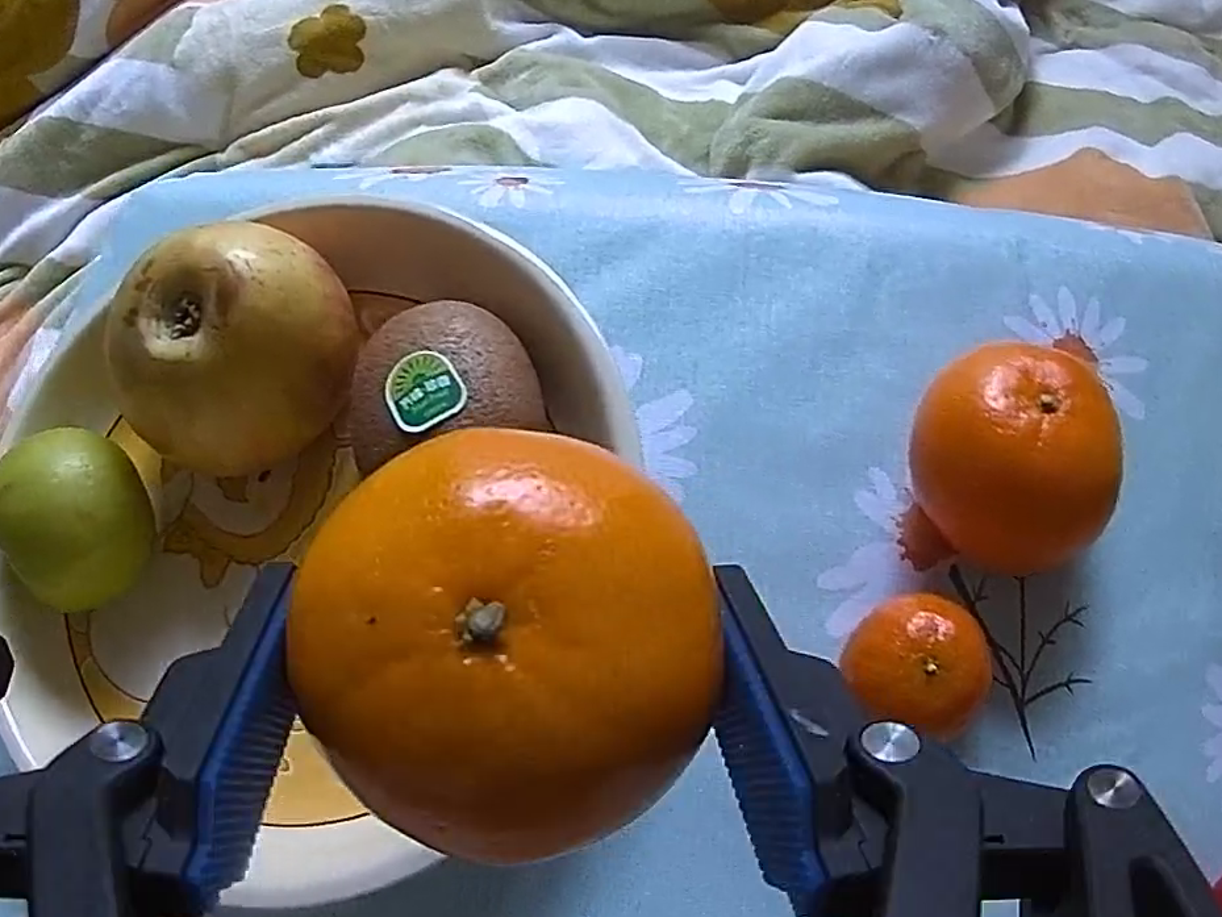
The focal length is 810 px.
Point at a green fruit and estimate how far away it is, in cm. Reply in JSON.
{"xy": [67, 505], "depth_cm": 19.3}
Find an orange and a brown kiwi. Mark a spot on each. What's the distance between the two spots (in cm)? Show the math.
Orange: at (505, 612), depth ~ 8.6 cm
Brown kiwi: at (476, 351), depth ~ 19.7 cm
Difference across the image ~ 3.3 cm
Depth difference = 19.7 - 8.6 = 11.1 cm
Straight-line distance = sqrt(difference across the image**2 + depth difference**2) = sqrt(3.3**2 + 11.1**2) = 11.6 cm
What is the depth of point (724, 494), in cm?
20.8
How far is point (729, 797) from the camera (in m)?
0.17
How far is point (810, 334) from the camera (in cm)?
22.5
